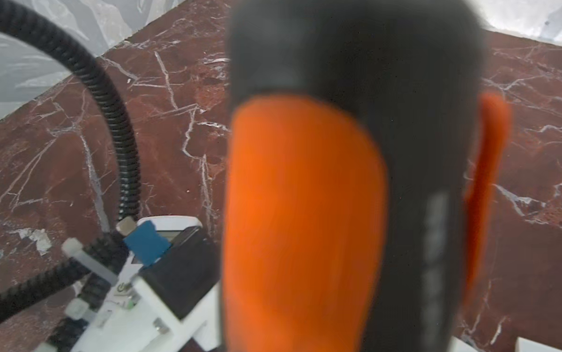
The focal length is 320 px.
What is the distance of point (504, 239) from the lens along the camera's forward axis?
0.227 metres

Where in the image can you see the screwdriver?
[311, 234]

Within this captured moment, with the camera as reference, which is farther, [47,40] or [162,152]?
[162,152]

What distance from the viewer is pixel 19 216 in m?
0.338

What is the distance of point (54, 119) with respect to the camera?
16.59 inches

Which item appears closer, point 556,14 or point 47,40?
point 47,40

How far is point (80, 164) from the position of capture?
1.193ft

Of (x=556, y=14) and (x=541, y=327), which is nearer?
(x=541, y=327)

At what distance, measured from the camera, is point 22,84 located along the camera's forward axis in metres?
0.513

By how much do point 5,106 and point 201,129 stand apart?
357 mm

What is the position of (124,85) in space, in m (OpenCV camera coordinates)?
(-0.205, -0.114, 0.437)

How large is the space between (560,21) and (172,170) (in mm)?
477

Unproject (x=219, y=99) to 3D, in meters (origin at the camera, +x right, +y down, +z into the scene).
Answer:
(-0.072, -0.087, 0.383)

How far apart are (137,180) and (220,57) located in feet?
1.029

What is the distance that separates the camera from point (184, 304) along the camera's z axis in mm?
146

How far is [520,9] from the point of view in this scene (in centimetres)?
36.1

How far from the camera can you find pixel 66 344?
136 millimetres

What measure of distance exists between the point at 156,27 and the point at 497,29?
50.6 centimetres
